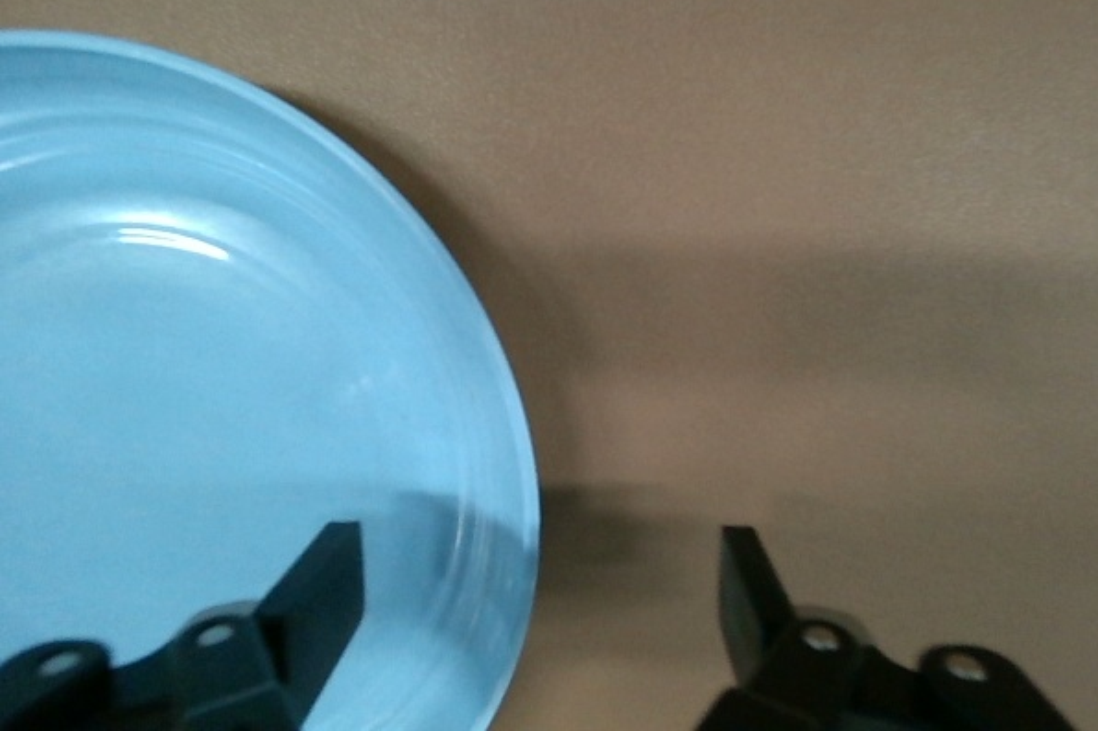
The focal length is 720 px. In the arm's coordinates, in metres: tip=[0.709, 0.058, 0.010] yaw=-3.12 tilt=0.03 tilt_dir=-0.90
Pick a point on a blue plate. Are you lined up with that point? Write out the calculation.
Blue plate: at (203, 402)
Where the gripper would land: (547, 551)
Error right in the picture ≈ -0.077 m
Error up in the picture ≈ 0.036 m
Picture right, in the arm's axes = (cos(yaw), sin(yaw)) = (cos(-3.12), sin(-3.12)) = (-1.000, -0.022)
Picture up, in the arm's axes = (-sin(yaw), cos(yaw)) = (0.022, -1.000)
Move = error right × picture right + error up × picture up = -0.077 × (-1.000, -0.022) + 0.036 × (0.022, -1.000) = (0.078, -0.034) m
New position = tip + move = (0.709, 0.058) + (0.078, -0.034) = (0.787, 0.024) m
Distance to move = √(0.078² + (-0.034)²) = 0.085 m
Lined up (within 0.02 m)? 0.085 ≥ 0.02, so no
